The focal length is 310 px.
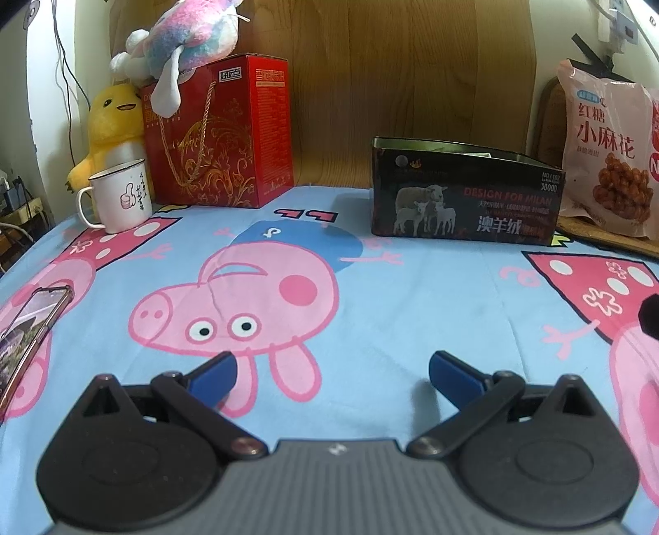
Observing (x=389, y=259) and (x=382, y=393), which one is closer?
(x=382, y=393)

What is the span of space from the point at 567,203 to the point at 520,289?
250mm

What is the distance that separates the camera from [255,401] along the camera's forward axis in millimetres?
140

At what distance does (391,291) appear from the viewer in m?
0.210

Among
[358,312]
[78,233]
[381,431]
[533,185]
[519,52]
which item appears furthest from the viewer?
[78,233]

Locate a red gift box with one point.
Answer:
(223, 136)

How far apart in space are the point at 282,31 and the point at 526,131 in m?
0.390

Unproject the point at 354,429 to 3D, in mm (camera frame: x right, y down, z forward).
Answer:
(8, 66, 128)

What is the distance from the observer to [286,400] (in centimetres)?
14.1

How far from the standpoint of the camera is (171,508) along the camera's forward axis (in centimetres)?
3.7

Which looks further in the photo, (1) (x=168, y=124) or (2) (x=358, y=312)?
(1) (x=168, y=124)

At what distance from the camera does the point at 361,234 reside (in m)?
0.286

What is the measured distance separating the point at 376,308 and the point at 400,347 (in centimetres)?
3.7

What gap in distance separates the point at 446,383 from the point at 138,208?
0.404 meters

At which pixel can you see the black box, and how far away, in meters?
[466, 198], 0.253 meters

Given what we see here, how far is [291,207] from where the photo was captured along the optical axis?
1.160 feet

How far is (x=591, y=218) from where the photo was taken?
12.08 inches

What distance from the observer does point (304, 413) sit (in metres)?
0.135

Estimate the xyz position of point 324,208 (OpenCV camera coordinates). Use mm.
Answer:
(-15, -84, 343)
